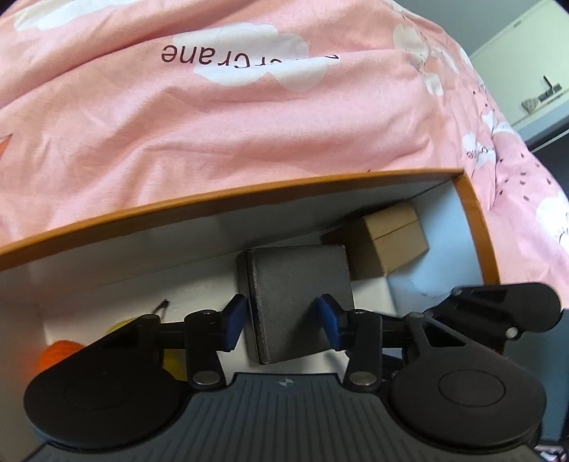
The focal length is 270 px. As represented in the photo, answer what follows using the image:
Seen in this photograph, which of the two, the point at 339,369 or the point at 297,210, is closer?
the point at 297,210

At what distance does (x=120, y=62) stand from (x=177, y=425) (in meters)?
0.233

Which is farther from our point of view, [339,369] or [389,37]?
[389,37]

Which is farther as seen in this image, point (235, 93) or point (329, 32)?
point (329, 32)

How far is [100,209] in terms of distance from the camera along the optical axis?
0.465 ft

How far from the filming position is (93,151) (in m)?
0.139

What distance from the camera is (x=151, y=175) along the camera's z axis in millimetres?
164

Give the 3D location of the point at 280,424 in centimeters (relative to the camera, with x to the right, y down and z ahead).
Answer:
(-0.1, 4.0, 4.7)

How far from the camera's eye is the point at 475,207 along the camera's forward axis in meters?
0.152

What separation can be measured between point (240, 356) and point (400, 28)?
495 mm

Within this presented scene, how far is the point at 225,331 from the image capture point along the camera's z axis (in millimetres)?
94

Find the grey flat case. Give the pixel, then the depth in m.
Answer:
[298, 298], 0.150 m

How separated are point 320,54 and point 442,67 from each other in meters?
0.606

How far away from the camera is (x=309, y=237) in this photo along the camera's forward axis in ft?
0.671

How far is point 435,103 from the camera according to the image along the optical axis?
0.367 metres

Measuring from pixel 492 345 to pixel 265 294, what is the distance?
0.458 ft

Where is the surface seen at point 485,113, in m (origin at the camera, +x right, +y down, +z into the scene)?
(0.615, -0.381, 0.576)

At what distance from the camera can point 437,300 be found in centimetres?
19.4
